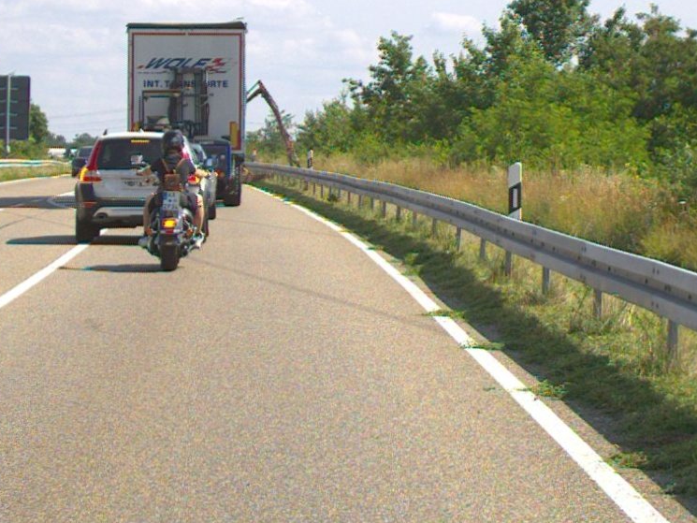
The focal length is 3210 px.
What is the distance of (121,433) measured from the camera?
15.5 metres

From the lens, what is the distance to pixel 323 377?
19169mm

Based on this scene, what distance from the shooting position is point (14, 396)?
58.4 feet

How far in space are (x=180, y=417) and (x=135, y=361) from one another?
374 centimetres

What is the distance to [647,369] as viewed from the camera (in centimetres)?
1832

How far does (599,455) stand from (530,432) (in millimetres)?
1070

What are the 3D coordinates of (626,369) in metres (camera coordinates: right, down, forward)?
(1.59, 0.61, 18.40)

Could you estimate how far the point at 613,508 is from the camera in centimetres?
1278

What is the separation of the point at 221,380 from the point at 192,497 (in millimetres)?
5794

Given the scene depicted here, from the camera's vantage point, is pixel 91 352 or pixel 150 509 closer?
pixel 150 509

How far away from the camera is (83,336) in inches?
902

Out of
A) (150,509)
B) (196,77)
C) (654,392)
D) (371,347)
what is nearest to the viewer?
(150,509)

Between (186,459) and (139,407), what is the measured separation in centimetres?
282

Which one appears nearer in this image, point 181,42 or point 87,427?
point 87,427

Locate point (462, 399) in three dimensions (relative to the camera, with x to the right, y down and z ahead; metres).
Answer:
(0.63, 0.76, 17.78)

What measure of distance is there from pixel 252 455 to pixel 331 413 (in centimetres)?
224

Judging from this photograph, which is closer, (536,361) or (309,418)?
(309,418)

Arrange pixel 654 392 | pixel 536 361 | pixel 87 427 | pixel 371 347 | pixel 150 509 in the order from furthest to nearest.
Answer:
pixel 371 347
pixel 536 361
pixel 654 392
pixel 87 427
pixel 150 509

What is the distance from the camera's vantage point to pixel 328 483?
13571mm

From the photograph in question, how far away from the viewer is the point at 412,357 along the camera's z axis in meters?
21.0

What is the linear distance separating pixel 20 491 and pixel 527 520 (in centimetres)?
222

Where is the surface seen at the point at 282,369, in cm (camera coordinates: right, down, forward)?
(-40, 65, 1960)

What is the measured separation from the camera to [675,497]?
1306 centimetres
